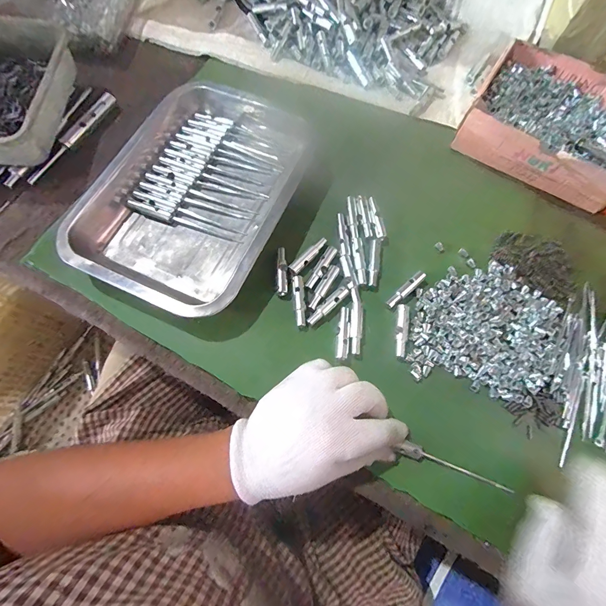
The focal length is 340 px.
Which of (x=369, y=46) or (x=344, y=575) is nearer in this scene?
(x=344, y=575)

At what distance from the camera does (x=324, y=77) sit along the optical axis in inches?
17.07

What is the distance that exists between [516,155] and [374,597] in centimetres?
50.9

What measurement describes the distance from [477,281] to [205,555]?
13.29 inches

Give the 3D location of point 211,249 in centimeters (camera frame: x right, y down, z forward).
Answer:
(-9.6, -5.6, 35.2)

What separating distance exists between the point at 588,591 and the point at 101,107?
622 mm

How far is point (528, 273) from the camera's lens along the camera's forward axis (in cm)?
34.1

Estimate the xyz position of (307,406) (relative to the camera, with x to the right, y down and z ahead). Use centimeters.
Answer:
(0.4, 7.9, 25.5)

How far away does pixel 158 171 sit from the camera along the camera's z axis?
0.372 metres

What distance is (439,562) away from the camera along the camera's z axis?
19.72 inches

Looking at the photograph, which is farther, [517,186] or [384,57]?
[384,57]

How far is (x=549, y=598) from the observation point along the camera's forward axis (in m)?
0.207

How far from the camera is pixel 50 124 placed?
0.377 meters

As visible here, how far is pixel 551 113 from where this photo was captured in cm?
39.0

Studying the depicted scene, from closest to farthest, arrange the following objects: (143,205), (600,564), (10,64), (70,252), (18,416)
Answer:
(600,564) < (70,252) < (143,205) < (10,64) < (18,416)

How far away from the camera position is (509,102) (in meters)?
0.384

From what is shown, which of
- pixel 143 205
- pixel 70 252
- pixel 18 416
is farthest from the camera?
pixel 18 416

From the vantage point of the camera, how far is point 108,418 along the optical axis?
41.4cm

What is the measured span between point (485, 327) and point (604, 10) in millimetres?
376

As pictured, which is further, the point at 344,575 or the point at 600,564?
the point at 344,575

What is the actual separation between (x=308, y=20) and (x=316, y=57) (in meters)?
0.054

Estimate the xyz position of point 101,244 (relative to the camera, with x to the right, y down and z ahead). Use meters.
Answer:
(-0.208, -0.061, 0.347)

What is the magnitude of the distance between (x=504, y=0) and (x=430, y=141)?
22.9cm
